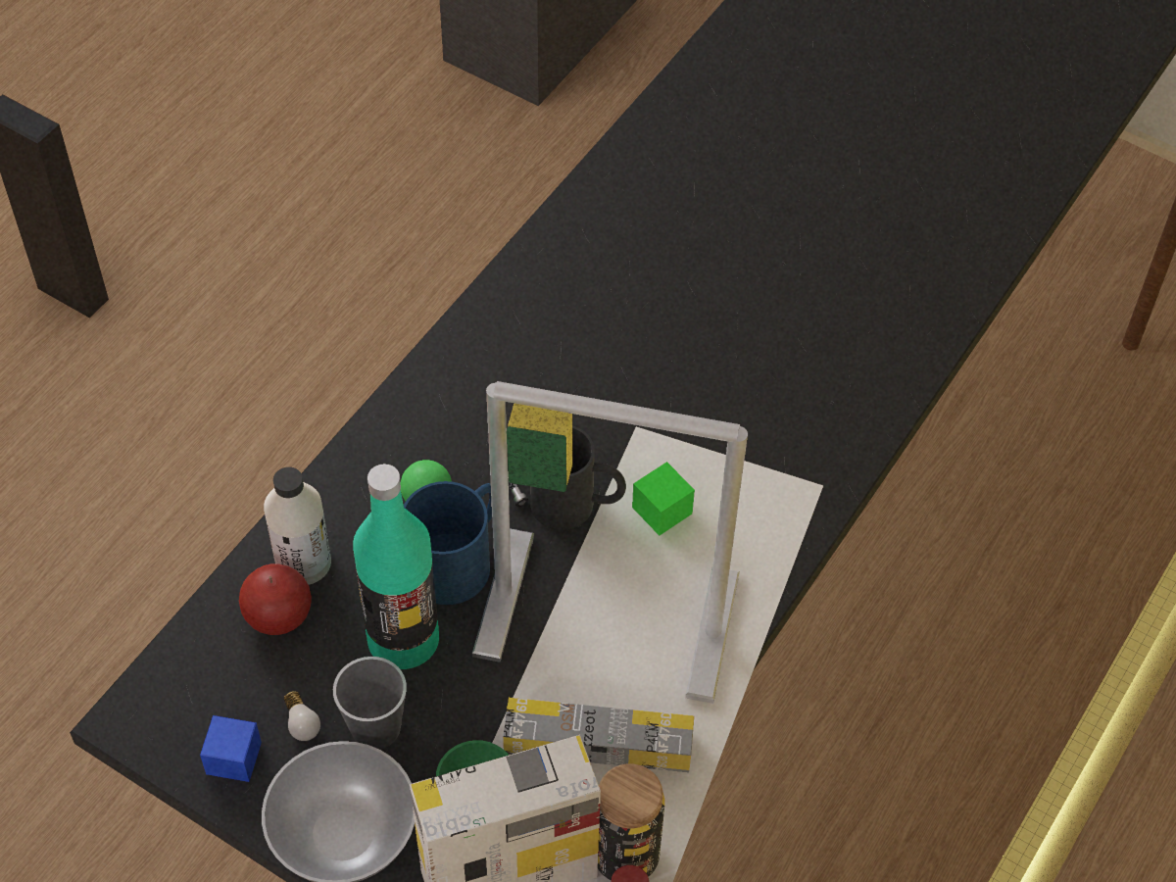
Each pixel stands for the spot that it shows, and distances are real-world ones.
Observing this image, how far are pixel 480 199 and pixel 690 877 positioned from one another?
51.44 inches

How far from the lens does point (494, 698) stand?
2101 mm

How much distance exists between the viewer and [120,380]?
10.835 feet

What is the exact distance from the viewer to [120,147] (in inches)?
141.90

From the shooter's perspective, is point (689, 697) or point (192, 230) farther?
point (192, 230)

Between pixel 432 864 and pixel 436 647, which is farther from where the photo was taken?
pixel 436 647

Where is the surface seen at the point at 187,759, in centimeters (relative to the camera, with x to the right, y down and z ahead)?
(-40.7, 32.4, 205.6)

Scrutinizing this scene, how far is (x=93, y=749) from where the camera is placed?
206.7cm

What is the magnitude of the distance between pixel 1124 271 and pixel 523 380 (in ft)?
4.979

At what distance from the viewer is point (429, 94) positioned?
12.109ft

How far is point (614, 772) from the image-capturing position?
6.223 feet

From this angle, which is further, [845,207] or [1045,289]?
[1045,289]

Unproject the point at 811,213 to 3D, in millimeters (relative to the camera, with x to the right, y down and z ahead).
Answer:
(277, -282, 2498)

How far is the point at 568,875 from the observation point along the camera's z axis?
1960mm

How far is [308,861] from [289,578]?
0.299 metres

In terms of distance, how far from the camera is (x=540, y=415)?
187.2cm

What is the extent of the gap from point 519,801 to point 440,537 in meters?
0.458
